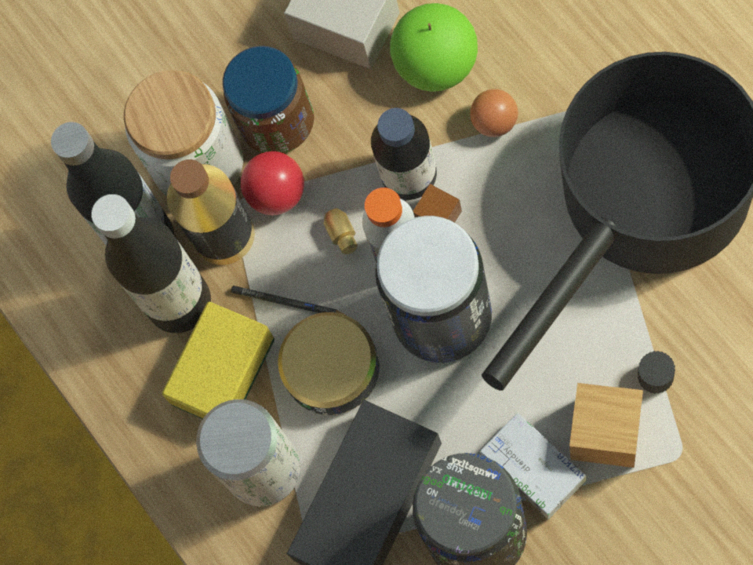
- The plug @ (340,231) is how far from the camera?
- around 1.54 m
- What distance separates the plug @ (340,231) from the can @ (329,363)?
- around 0.13 m
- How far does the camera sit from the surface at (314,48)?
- around 1.63 m
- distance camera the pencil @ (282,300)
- around 1.55 m
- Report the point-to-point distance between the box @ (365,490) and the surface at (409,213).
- around 0.23 m
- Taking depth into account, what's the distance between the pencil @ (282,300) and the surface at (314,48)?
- around 0.25 m
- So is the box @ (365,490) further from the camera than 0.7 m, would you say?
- yes
